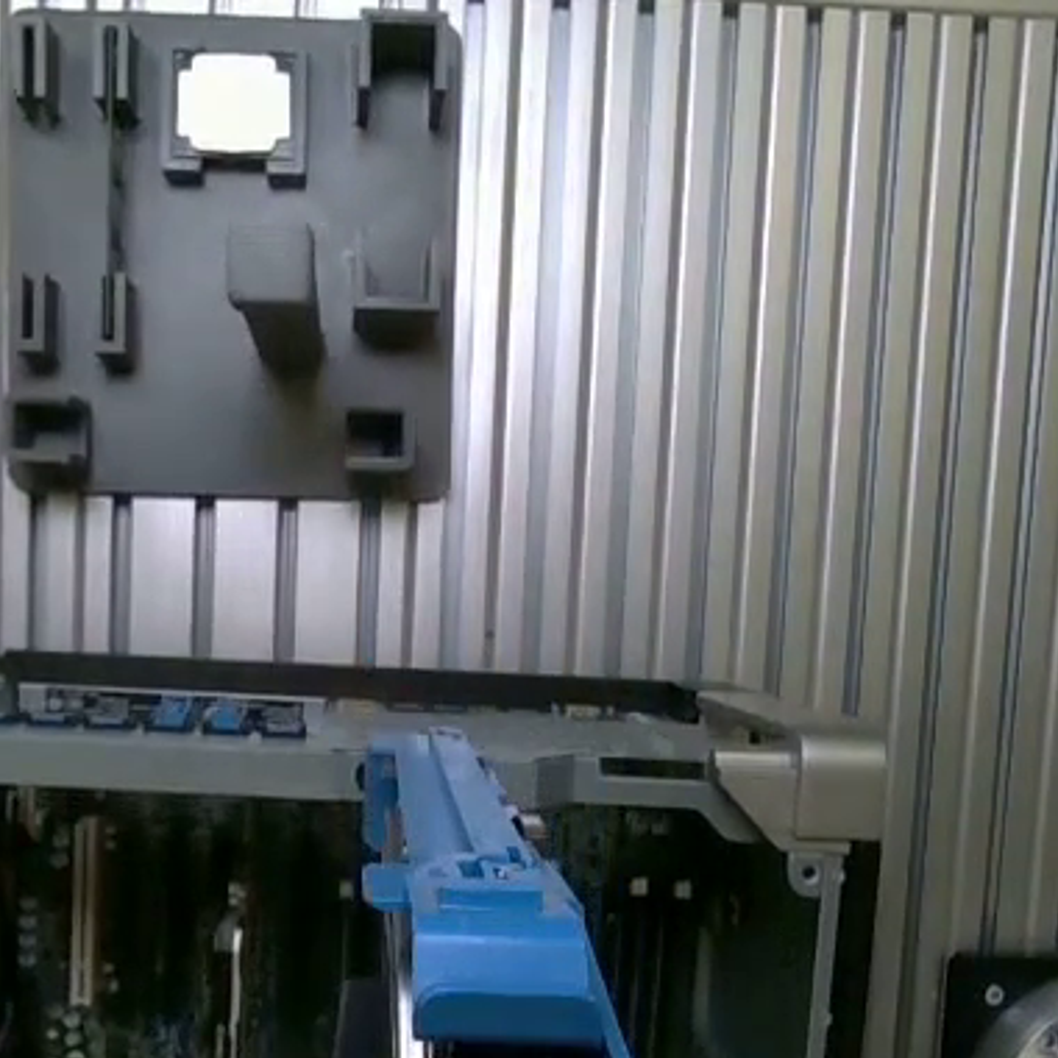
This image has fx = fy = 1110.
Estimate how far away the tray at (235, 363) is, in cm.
50.5
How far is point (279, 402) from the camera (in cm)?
50.9
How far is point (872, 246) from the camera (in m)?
0.52
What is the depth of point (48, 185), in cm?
49.7
